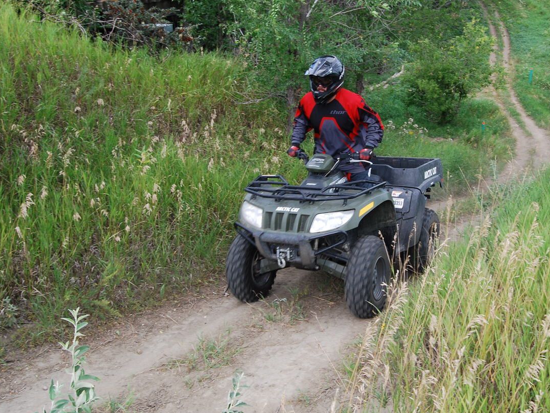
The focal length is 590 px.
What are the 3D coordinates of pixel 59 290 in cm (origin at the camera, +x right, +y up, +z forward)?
(-181, -70, 513)

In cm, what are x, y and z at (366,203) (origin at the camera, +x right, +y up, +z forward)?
(78, 2, 498)

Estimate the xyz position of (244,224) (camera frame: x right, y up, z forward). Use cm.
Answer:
(-26, -15, 521)

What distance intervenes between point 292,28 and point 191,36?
3089 mm

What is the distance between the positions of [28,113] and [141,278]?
2.37 m

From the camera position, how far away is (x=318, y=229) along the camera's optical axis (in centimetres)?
486

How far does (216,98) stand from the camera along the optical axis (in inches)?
344

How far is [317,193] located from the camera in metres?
5.10

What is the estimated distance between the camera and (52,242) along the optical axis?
5.37 metres

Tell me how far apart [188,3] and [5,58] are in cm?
540

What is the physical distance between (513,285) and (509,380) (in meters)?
0.66

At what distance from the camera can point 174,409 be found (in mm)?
3926

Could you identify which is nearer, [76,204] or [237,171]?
[76,204]

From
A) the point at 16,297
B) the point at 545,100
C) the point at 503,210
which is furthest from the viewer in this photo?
the point at 545,100

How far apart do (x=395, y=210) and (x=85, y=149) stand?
342cm

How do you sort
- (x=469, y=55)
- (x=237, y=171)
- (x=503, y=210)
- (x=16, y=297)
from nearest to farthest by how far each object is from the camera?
(x=16, y=297) → (x=503, y=210) → (x=237, y=171) → (x=469, y=55)

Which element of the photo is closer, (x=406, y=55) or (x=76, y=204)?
(x=76, y=204)

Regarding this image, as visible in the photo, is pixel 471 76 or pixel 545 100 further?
pixel 545 100

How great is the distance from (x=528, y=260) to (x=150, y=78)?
5855mm

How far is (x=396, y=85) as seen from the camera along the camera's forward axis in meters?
17.0

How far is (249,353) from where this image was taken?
460cm

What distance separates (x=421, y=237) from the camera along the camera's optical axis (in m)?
6.15

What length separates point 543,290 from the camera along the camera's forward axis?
11.7ft
